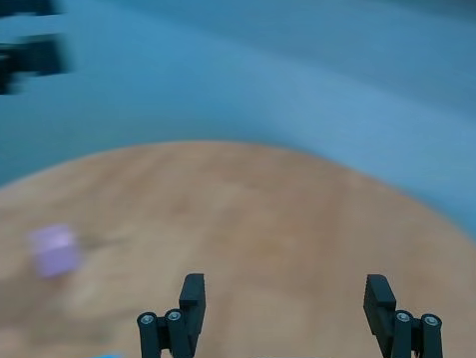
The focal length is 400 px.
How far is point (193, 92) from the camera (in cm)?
64.1
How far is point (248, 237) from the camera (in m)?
0.410
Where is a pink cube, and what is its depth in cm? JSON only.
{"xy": [54, 246], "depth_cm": 33.2}
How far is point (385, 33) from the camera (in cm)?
43.6
